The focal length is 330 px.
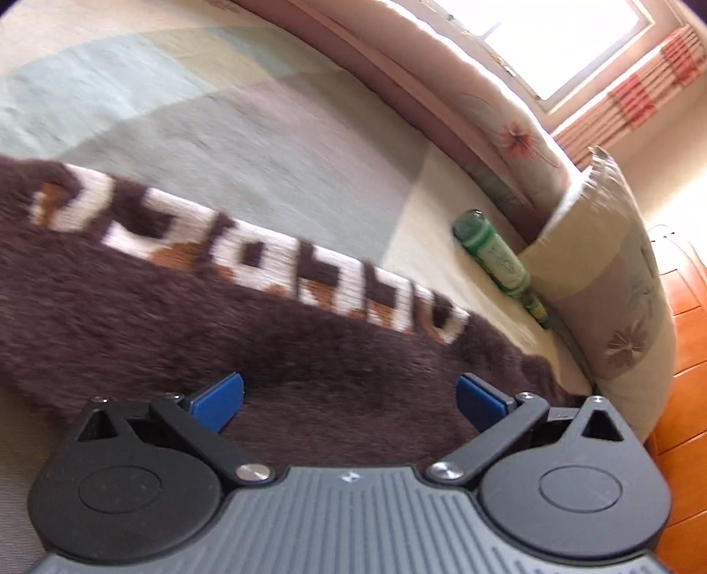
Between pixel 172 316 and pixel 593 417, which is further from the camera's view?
pixel 172 316

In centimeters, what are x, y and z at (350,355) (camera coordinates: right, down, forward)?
(0.0, 3.2, 18.3)

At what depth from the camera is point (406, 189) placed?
0.386m

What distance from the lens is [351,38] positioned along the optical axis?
507mm

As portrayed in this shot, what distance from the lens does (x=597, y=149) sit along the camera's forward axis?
0.506 metres

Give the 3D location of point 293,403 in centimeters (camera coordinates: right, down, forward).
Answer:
(-2.7, 5.0, 14.9)

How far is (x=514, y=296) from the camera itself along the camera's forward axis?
1.406 ft

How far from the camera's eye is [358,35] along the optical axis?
1.631 ft

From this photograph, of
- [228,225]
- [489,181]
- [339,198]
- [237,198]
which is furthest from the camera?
[489,181]

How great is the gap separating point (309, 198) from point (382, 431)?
0.611 ft

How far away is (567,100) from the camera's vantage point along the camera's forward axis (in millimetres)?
1584

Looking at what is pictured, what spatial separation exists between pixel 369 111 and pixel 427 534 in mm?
551

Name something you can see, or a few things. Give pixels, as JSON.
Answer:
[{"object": "orange wooden headboard", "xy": [681, 353]}]

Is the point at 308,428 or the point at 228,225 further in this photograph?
the point at 228,225

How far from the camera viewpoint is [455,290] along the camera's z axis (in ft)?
1.079

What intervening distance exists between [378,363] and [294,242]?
0.295 ft

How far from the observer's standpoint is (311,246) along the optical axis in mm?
206

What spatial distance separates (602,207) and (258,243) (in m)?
0.571
